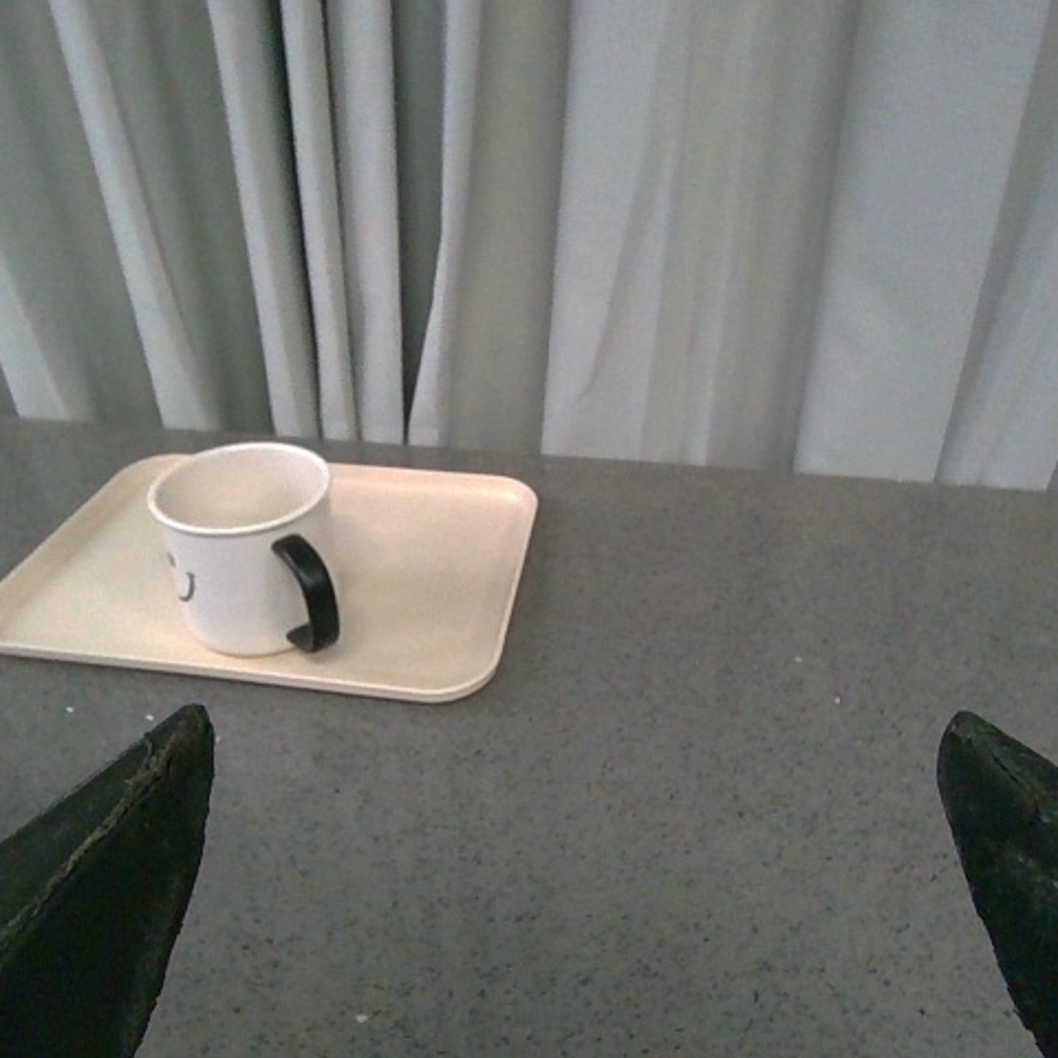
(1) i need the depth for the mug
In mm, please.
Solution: Approximately 509 mm.
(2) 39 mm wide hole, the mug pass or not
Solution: Nope.
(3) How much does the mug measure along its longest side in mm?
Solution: Approximately 120 mm.
